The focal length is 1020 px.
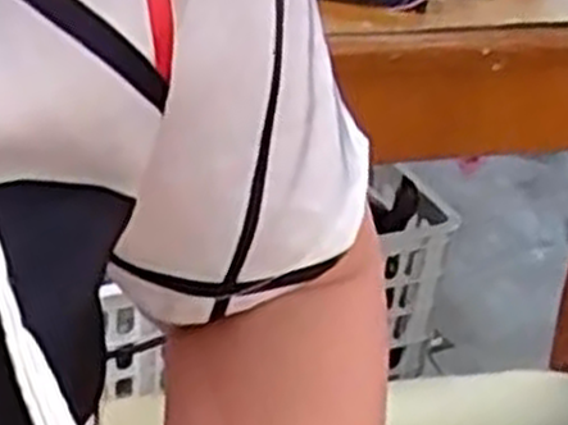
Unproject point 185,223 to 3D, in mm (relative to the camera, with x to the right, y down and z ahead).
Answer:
(-29, 3, 311)

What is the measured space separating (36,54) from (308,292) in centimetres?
16.3

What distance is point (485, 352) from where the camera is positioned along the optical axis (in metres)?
1.335

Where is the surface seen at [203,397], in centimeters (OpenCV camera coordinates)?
(-2.7, 6.2, 34.8)

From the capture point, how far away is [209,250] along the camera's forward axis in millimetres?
325

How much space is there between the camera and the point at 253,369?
34.1 centimetres

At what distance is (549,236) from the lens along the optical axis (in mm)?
1670

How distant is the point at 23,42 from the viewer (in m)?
0.212

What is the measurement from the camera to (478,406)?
104.2cm

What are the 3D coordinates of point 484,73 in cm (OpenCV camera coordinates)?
(15.7, -10.9, 79.0)

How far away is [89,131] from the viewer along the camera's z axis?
229mm

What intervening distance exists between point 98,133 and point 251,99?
77mm

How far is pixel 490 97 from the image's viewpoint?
82.0 cm

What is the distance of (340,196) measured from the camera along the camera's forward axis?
35.2cm
